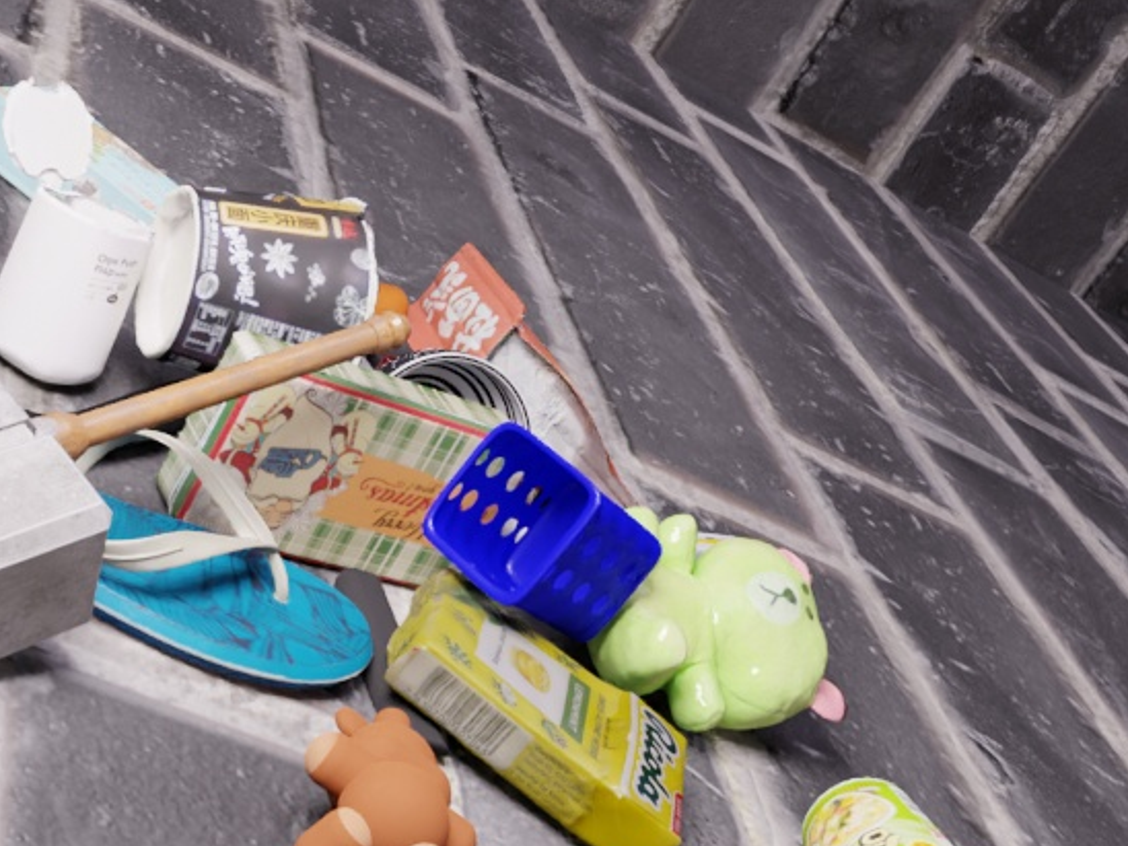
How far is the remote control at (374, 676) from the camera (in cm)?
104.0
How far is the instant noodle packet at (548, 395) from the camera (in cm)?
136.2
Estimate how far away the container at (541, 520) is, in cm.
109.4
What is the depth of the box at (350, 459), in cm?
109.5
